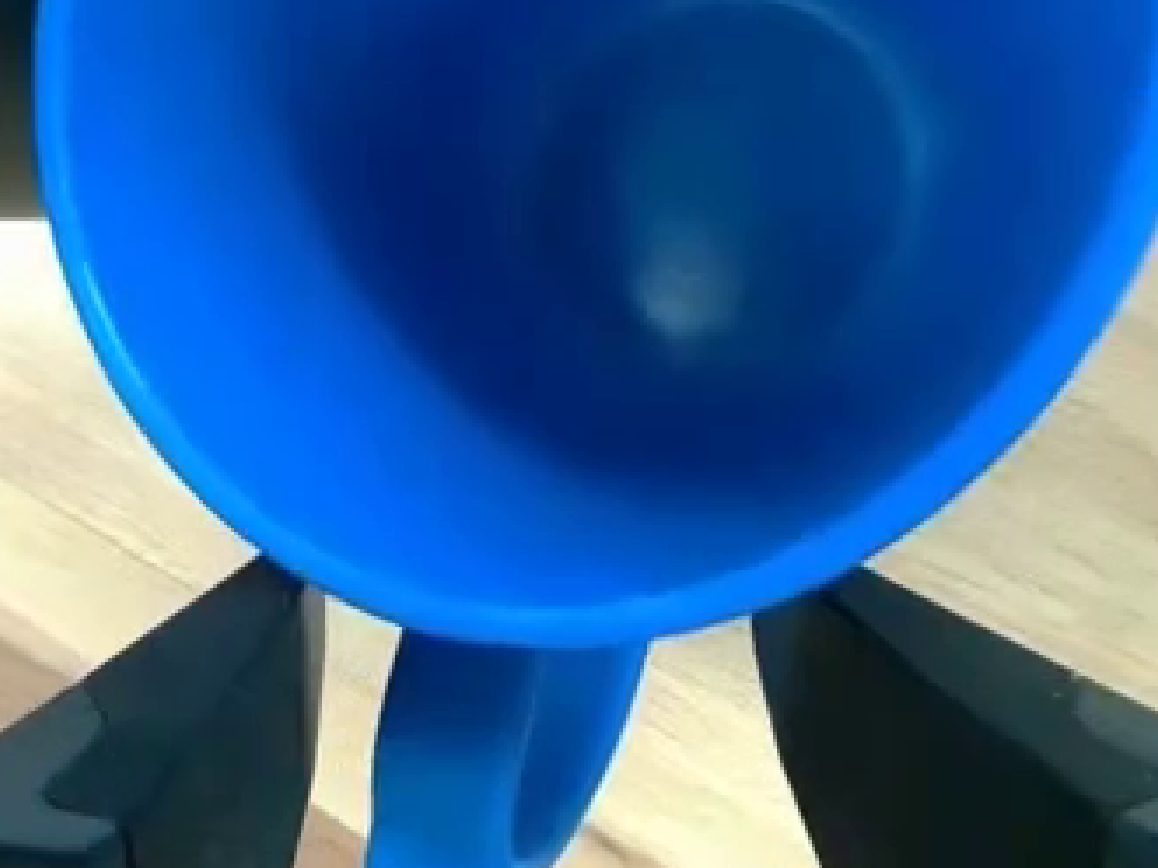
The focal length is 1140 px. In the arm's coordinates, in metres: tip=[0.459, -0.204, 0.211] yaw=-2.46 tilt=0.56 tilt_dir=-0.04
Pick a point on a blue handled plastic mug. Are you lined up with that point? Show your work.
Blue handled plastic mug: pixel (620, 85)
Where the gripper would land: (550, 583)
Error right in the image ≈ -0.008 m (measured parallel to the ground, though from here the point appears right of the landing spot)
Error up in the image ≈ 0.060 m
Image right, in the arm's axes = (cos(yaw), sin(yaw)) = (cos(-2.46), sin(-2.46)) = (-0.777, -0.630)
Image up, in the arm's axes = (-sin(yaw), cos(yaw)) = (0.630, -0.777)
Move = error right · image right + error up · image up = -0.008 · (-0.777, -0.630) + 0.060 · (0.630, -0.777) = (0.044, -0.042) m
Goal = tip + move = (0.459, -0.204) + (0.044, -0.042) = (0.503, -0.246) m
Distance to move = √(0.044² + (-0.042)²) = 0.061 m
Lined up (within 0.02 m)? 0.061 ≥ 0.02, so no
